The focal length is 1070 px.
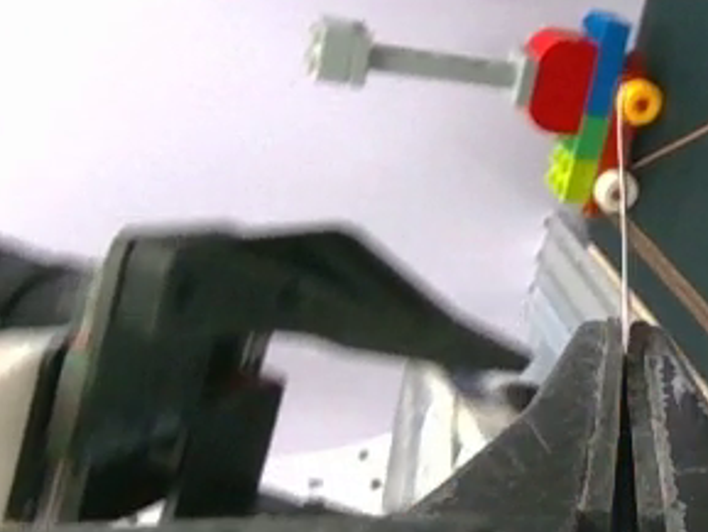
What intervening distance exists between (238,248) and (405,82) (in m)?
0.496

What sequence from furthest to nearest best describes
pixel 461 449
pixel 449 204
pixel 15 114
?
pixel 449 204
pixel 15 114
pixel 461 449

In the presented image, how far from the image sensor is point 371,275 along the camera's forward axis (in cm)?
34.1

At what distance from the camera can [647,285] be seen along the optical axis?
0.681m

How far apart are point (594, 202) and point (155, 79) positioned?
304 millimetres

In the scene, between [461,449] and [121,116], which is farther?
[121,116]

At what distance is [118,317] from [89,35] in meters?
0.491

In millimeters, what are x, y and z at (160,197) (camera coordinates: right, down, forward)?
(-128, -49, 799)

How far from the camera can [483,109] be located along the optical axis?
2.615 ft

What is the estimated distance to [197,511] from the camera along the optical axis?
0.324 m

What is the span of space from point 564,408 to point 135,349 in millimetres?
202

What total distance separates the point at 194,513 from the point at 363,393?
580 millimetres

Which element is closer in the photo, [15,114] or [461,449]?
[461,449]

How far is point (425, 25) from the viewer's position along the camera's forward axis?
0.762 m

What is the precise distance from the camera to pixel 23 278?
342 mm

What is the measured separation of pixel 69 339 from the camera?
0.982 ft

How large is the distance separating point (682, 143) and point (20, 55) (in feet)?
1.388

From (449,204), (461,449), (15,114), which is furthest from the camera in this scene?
(449,204)

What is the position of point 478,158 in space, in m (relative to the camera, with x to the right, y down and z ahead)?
(0.096, -0.082, 0.816)

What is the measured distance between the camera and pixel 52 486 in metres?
0.297

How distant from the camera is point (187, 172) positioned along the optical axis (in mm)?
793

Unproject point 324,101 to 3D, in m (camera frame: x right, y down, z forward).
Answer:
(-0.018, -0.117, 0.780)
